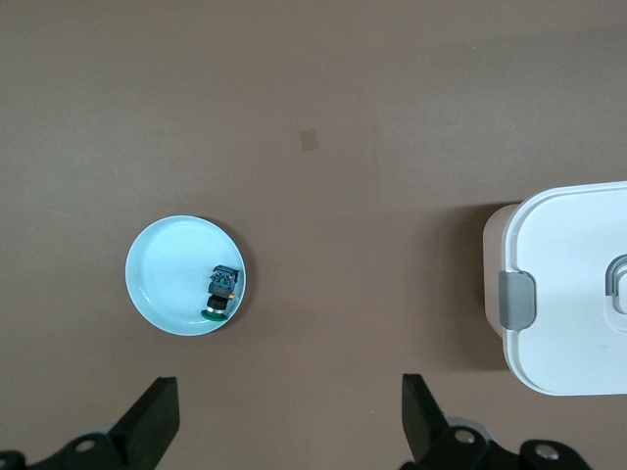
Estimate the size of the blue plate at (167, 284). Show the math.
Actual size ≈ 18.7 cm
Edge pixels: (124, 275), (246, 275)
Size in the image = 246 - 124 = 122 px
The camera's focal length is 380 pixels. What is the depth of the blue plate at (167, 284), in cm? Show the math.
Distance from the camera = focal length * actual size / size in the image = 380 * 18.7 / 122 = 58.2 cm
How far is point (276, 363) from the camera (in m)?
0.602
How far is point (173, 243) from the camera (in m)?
0.583
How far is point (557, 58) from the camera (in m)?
0.529
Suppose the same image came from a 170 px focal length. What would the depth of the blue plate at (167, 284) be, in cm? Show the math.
Distance from the camera = focal length * actual size / size in the image = 170 * 18.7 / 122 = 26.1 cm
